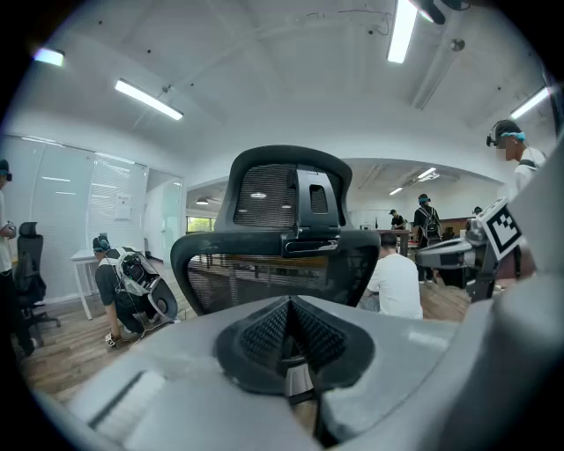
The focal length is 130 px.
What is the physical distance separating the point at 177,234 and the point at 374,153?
14.170 feet

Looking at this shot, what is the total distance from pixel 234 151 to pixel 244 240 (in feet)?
9.62

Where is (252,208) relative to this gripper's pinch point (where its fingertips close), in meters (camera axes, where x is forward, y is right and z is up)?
(0.142, -0.069, 0.090)

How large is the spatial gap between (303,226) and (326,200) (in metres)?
0.06

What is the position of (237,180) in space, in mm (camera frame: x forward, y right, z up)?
(237, -88, 90)

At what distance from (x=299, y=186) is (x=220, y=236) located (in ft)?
0.48

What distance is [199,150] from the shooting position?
284.6 cm

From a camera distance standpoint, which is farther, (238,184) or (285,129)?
(285,129)

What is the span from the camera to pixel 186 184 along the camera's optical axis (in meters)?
2.88

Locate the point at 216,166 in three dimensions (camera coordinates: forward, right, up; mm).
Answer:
(2626, -1509, 1374)

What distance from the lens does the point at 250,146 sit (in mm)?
2328

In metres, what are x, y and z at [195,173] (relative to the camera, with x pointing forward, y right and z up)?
(2.881, -2.257, 1.363)

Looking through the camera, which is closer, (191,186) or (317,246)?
(317,246)

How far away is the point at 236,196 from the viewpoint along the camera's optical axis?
0.25m

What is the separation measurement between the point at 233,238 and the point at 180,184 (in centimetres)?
374.1

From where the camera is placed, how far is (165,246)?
2.92 metres

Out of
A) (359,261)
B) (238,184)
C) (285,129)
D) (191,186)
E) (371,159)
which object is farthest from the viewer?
(191,186)

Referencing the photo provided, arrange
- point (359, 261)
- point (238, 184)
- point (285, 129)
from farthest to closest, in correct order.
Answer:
point (285, 129)
point (359, 261)
point (238, 184)

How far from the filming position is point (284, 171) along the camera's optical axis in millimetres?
234

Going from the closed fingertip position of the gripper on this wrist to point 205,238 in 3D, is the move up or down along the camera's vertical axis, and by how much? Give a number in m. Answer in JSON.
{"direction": "up", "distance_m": 0.035}

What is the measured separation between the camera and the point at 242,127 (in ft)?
7.86

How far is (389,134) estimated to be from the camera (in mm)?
1517

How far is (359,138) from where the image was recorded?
5.558ft

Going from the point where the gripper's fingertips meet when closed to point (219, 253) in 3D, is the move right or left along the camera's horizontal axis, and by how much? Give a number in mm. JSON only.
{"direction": "left", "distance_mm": 116}

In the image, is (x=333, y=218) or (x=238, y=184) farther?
(x=238, y=184)

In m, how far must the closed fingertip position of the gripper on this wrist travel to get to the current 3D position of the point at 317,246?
0.11

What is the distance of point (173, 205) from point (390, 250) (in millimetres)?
4341
